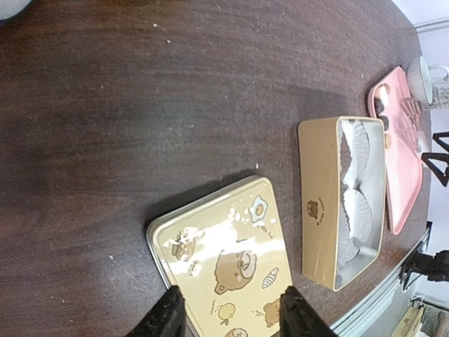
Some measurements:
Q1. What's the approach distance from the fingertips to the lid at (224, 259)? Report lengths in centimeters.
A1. 8.3 centimeters.

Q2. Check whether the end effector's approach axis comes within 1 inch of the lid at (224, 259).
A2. No.

